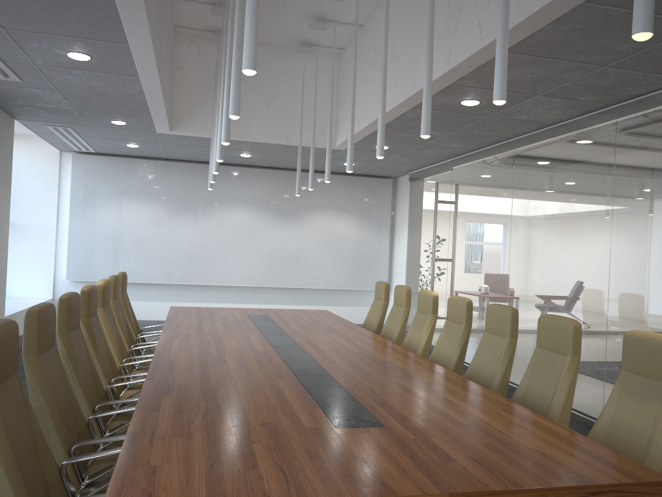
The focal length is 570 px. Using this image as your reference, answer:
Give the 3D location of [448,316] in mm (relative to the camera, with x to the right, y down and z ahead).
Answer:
(1204, 696, 5853)

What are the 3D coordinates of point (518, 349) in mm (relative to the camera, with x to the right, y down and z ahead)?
(2540, 1360, 7755)

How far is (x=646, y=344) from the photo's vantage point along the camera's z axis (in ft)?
11.2

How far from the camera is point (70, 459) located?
291 centimetres

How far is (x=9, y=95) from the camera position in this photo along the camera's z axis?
700cm

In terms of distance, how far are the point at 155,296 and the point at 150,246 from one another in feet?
3.43

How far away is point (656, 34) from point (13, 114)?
7.88 metres

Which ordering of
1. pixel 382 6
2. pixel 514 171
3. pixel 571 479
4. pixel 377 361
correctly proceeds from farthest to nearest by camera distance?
pixel 514 171 > pixel 382 6 > pixel 377 361 > pixel 571 479

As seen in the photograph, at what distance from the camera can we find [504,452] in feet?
8.83

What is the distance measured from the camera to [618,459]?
2.67 meters

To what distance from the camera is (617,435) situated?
3448 millimetres

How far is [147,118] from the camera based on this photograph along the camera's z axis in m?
7.88

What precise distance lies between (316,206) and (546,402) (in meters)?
8.71

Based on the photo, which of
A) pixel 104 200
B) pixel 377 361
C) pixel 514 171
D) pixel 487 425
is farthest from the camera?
pixel 104 200

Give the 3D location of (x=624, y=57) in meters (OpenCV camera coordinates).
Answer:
(2.42, -1.57, 4.73)

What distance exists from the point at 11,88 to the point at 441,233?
697 centimetres

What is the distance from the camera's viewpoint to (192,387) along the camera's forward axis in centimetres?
363

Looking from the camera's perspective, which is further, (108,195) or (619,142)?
(108,195)

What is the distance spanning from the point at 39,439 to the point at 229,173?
9.45 meters

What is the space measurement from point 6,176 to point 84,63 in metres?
3.47

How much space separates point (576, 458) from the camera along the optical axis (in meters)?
2.65

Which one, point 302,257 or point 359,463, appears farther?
point 302,257

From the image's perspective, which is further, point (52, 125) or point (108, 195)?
point (108, 195)
